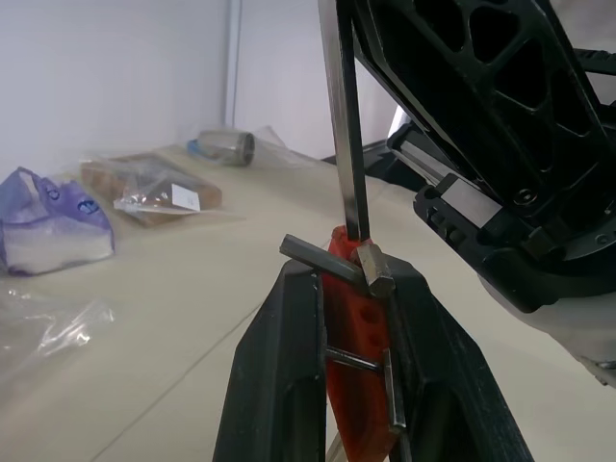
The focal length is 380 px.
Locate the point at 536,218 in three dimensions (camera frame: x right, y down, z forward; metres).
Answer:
(0.050, -0.004, 0.083)

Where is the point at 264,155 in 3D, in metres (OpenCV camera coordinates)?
(-0.082, -0.154, 0.732)

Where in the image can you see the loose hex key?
[341,115]

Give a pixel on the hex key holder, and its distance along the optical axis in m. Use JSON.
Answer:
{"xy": [348, 327], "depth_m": 0.077}

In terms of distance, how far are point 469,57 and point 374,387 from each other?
5.9 centimetres

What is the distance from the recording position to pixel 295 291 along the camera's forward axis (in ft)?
0.24

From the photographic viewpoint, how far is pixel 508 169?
0.08 meters

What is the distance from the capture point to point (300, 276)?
79mm

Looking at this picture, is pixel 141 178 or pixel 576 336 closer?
pixel 576 336

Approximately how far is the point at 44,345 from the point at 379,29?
32.2 cm

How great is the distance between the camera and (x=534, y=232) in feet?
0.28

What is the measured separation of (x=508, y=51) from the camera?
0.06 m

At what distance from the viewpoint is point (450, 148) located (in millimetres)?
77

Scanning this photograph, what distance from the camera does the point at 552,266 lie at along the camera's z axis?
8.9 centimetres

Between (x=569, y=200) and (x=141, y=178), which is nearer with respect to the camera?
(x=569, y=200)

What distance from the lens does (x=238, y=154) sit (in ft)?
2.19

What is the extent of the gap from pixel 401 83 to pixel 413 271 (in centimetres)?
3.9

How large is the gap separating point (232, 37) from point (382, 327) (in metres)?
1.05

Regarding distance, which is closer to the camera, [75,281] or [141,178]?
[75,281]
